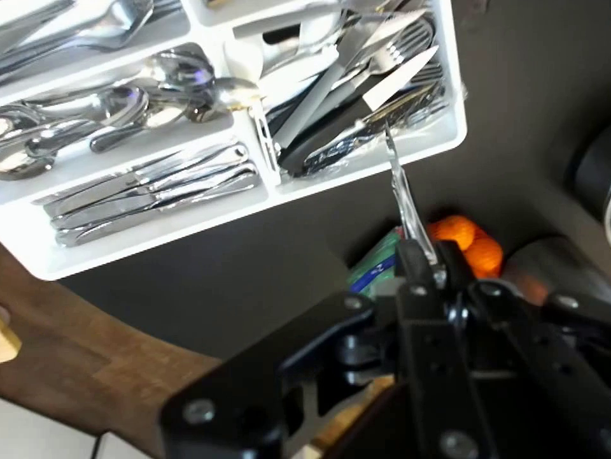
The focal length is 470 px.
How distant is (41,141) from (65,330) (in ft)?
4.606

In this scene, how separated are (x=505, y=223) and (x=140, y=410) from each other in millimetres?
1836

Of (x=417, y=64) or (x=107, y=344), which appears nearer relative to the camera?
(x=417, y=64)

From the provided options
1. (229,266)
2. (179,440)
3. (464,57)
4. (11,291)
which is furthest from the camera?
(11,291)

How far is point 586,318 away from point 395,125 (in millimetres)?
407

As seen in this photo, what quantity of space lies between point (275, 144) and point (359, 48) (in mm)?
131

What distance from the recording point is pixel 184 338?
69.0cm

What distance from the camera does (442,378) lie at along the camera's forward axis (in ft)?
0.276

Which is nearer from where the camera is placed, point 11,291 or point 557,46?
point 557,46

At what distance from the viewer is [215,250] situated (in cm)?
60.6

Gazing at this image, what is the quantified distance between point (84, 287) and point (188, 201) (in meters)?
0.196

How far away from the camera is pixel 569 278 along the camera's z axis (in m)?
0.604

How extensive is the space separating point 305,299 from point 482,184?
0.291 metres

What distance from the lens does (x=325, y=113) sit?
1.593 feet

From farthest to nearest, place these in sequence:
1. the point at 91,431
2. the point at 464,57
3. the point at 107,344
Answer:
the point at 91,431
the point at 107,344
the point at 464,57

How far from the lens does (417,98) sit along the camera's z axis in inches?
18.69

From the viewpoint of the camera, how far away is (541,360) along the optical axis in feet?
0.288

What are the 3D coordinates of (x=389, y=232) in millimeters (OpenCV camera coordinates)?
(110, 4, 597)

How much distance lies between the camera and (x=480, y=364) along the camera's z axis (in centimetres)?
12.1

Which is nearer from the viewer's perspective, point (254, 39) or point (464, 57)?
point (254, 39)

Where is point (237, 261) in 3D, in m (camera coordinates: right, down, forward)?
(-0.088, 0.041, 0.619)

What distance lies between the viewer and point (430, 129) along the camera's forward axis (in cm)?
50.4

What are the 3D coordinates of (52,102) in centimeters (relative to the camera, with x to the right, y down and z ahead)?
(-23.8, -12.0, 46.7)
